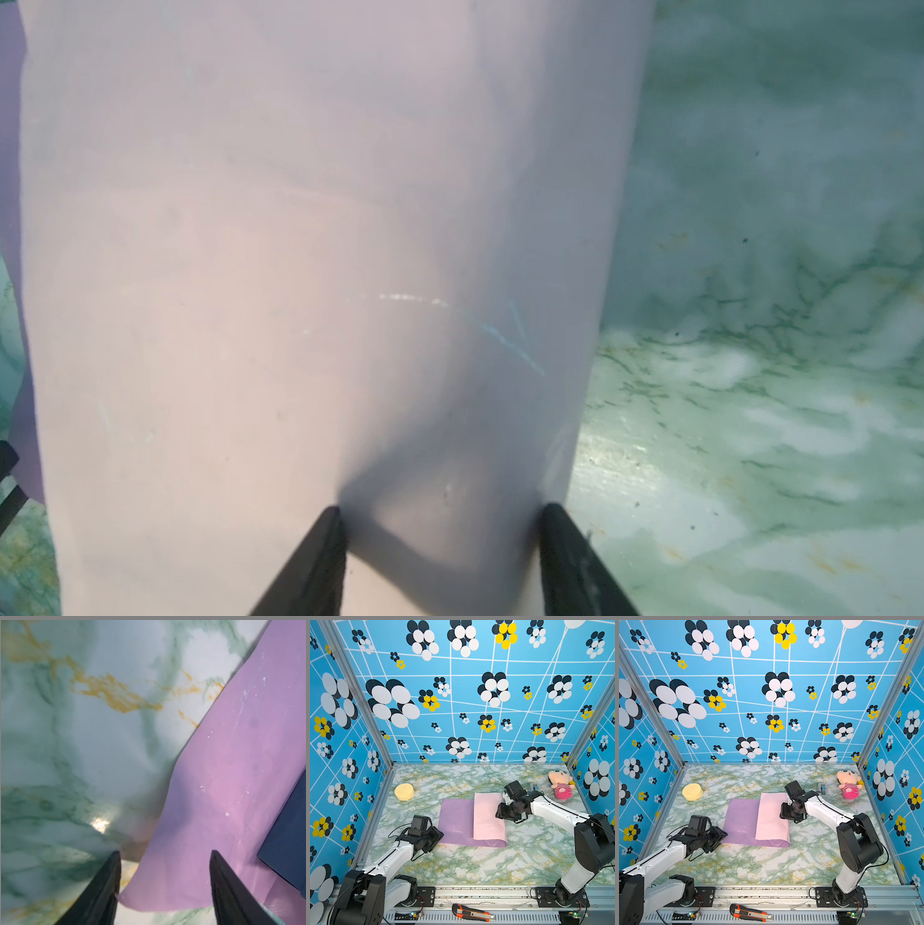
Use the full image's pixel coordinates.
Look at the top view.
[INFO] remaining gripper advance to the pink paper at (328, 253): 1cm
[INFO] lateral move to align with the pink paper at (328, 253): 2cm to the left
